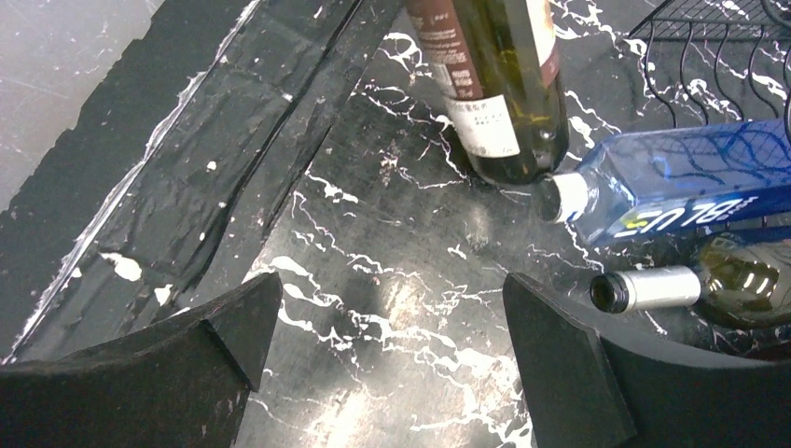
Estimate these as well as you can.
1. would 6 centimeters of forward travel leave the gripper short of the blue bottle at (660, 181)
Yes
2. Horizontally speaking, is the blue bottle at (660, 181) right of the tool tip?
Yes
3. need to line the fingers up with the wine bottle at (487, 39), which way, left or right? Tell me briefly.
From what I can see, right.
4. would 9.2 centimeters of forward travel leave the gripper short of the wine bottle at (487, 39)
Yes
